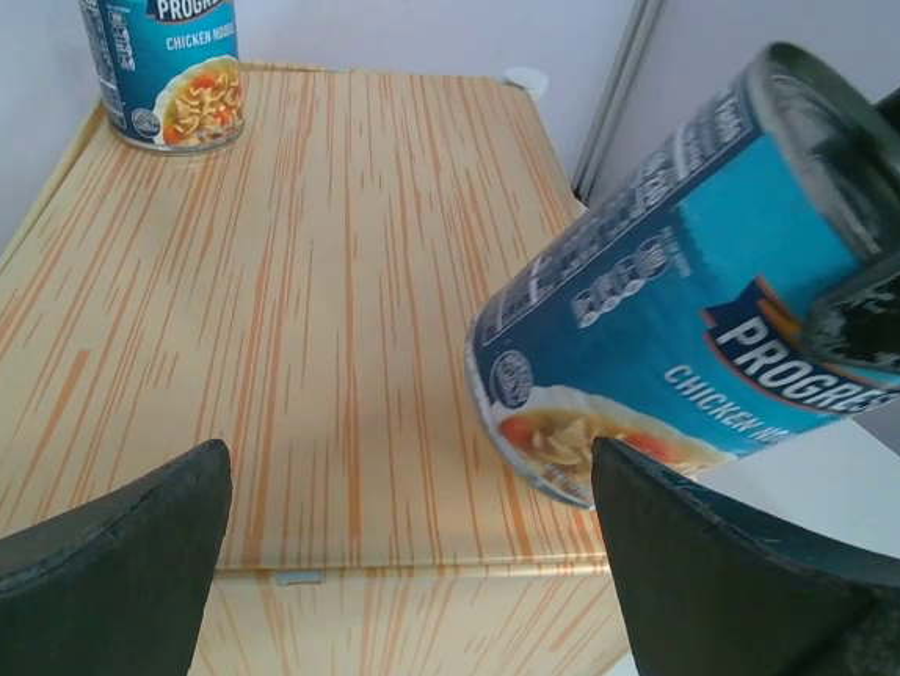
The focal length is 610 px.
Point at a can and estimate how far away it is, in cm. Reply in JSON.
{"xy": [649, 330], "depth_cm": 14.0}
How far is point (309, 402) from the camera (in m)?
0.251
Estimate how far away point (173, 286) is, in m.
0.292
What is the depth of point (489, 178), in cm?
38.6
